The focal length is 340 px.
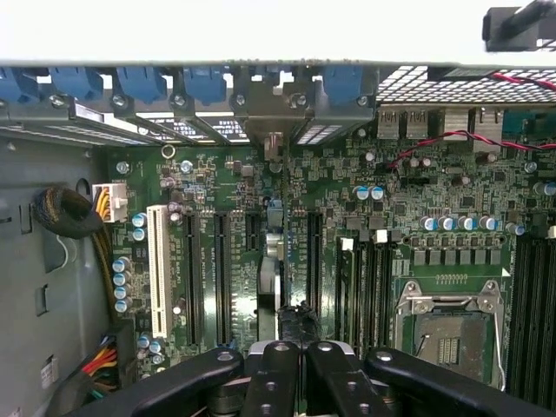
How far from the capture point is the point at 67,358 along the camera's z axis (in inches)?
7.49

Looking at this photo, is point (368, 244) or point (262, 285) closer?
point (262, 285)

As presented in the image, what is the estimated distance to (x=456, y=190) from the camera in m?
0.23

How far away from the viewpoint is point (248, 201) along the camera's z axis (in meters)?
0.23

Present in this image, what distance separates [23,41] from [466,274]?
25.8 centimetres

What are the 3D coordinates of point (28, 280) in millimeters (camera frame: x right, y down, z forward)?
(-119, 32, 162)

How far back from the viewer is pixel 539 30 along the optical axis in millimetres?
75

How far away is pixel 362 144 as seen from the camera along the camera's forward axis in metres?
0.22

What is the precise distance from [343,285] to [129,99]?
172mm

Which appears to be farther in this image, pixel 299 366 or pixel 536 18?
pixel 299 366

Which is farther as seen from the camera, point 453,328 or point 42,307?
point 453,328

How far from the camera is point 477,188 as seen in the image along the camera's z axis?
0.23 m

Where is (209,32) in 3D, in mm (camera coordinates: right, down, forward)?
(-14, -38, 72)

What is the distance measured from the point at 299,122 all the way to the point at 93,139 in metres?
0.12

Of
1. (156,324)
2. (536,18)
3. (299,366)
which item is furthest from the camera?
(156,324)

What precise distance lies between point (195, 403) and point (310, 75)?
103mm

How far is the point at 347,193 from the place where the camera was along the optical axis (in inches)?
8.92

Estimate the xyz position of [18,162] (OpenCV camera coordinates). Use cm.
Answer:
(-11.8, -2.3, 15.4)

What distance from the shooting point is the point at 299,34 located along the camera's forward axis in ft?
0.24

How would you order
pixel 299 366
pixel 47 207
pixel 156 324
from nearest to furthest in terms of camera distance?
pixel 299 366 < pixel 47 207 < pixel 156 324

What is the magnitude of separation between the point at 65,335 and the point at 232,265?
0.10 meters

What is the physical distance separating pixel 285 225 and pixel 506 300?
0.601ft

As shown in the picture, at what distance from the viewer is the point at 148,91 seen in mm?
103
